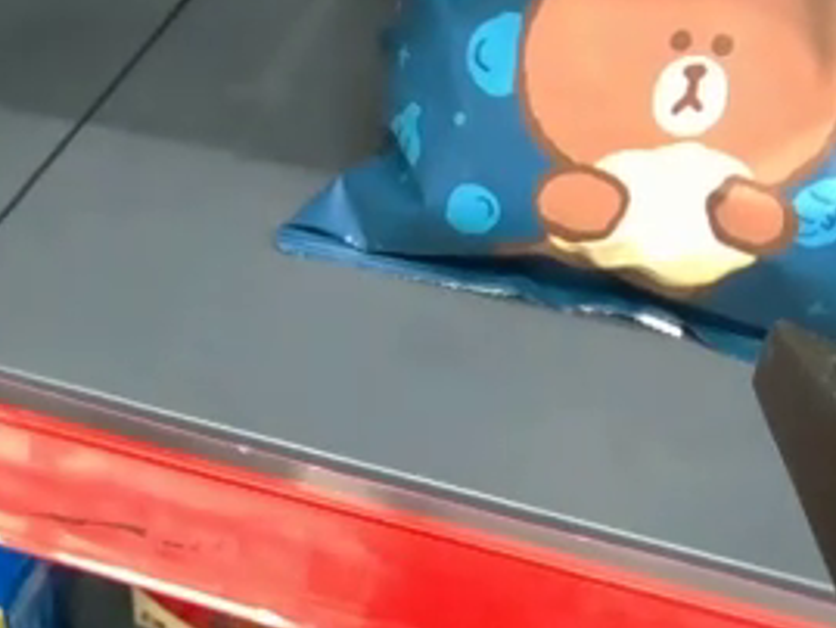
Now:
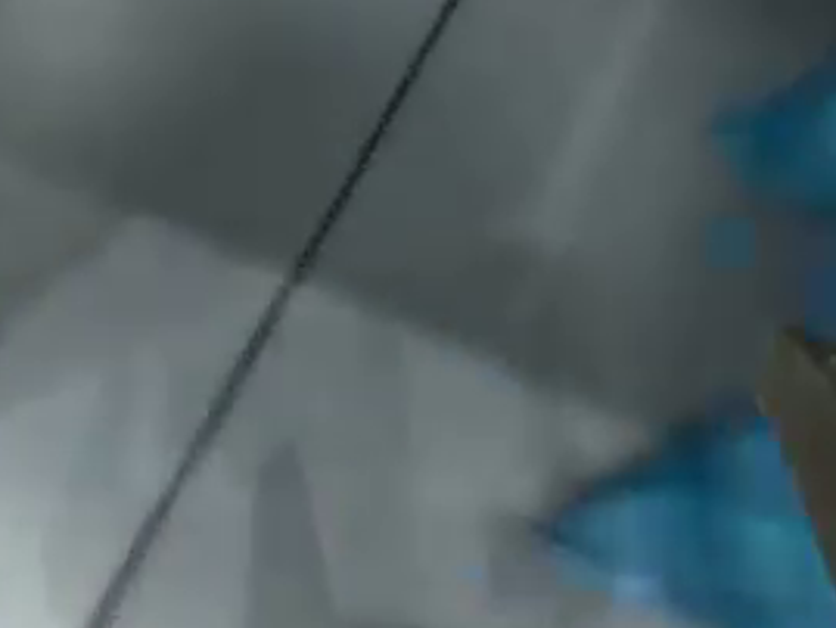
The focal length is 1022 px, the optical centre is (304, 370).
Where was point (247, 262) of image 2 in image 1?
[40, 116]
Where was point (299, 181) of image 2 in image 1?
[80, 77]
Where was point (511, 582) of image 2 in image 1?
[257, 265]
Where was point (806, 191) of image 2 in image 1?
hidden
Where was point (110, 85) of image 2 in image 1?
out of view
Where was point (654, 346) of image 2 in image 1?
[354, 143]
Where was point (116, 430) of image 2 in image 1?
out of view
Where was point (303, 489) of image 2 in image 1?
[90, 228]
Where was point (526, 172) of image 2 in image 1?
[252, 66]
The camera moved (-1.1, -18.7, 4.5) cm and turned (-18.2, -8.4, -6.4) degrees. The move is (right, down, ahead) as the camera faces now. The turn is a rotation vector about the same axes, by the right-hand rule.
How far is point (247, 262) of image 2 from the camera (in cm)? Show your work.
Same point in image 1: (40, 116)
Lens distortion: small
With the camera's turn undone = (40, 116) rotated by (18.2, 8.4, 6.4) degrees = (222, -284)
Shift in y = -284 - 262 = -546 px
Pixels from centre = -284 - 370 = -654 px
Depth = (focal length * move down - pixels from centre * move ahead) / shift = (1022 * (-18.7) - (-654) * 4.5) / (-546) = (-19111.4 - (-2943)) / (-546) = -16168.4 / (-546) = 29.6 cm
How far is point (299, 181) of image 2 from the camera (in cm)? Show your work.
Same point in image 1: (80, 77)
Lens distortion: small
With the camera's turn undone = (80, 77) rotated by (18.2, 8.4, 6.4) degrees = (269, -333)
Shift in y = -333 - 181 = -514 px
Pixels from centre = -333 - 370 = -703 px
Depth = (focal length * move down - pixels from centre * move ahead) / shift = (1022 * (-18.7) - (-703) * 4.5) / (-514) = (-19111.4 - (-3163.5)) / (-514) = -15947.9 / (-514) = 31.0 cm
